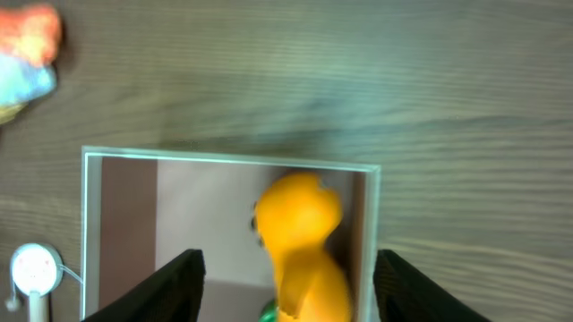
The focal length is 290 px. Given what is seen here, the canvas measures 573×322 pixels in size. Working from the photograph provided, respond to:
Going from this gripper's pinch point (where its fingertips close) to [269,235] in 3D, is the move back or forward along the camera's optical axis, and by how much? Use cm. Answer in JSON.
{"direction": "forward", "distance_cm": 12.4}

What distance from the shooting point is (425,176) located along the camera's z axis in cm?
26.1

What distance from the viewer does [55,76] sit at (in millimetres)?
287

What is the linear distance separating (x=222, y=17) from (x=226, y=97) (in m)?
0.075

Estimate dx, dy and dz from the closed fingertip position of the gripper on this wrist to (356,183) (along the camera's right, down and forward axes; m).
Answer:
(0.066, -0.013, 0.166)

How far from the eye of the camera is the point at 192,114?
278mm

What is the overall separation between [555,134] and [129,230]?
37.5 centimetres

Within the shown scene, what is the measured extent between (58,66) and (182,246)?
0.718ft

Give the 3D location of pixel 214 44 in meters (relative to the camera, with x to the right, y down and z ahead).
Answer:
(-0.065, -0.109, 0.272)

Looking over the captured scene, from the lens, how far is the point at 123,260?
0.241 metres

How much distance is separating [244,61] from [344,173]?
139 mm

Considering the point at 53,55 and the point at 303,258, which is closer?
the point at 303,258

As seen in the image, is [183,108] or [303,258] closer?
[303,258]

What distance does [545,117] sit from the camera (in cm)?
24.8

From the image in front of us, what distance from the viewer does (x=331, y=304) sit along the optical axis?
0.196 meters

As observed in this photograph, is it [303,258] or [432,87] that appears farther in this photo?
[432,87]

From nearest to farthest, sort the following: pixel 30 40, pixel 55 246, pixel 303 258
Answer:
pixel 303 258
pixel 30 40
pixel 55 246

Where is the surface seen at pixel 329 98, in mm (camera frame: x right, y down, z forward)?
(41, -56, 265)

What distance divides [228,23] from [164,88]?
0.087 metres

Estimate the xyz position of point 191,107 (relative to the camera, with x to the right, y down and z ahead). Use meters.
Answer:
(-0.089, -0.050, 0.278)

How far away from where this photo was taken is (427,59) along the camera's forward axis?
25.5 cm

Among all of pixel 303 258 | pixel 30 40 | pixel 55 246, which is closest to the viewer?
pixel 303 258

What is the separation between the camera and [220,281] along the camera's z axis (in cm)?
28.4

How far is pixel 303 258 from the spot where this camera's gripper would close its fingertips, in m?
0.116

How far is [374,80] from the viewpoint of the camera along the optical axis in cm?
26.0

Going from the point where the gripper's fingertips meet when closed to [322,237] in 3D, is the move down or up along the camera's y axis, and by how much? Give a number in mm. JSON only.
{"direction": "down", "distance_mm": 23}

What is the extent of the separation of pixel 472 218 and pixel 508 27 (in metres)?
0.169
